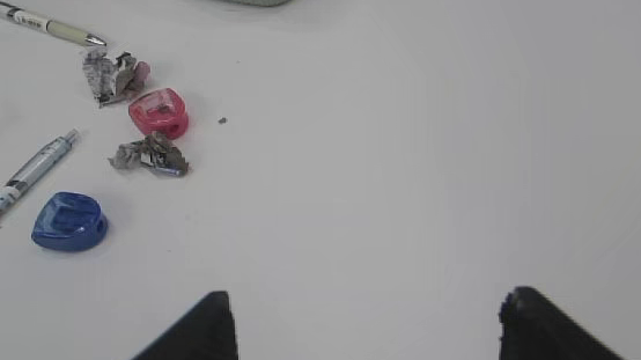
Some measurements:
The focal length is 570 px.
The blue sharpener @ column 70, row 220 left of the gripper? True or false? True.
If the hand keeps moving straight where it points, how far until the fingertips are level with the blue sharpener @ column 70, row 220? Roughly 22.9 cm.
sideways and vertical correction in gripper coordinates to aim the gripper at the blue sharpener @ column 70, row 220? 18.5 cm left and 9.8 cm down.
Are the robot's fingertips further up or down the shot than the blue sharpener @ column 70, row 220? Down.
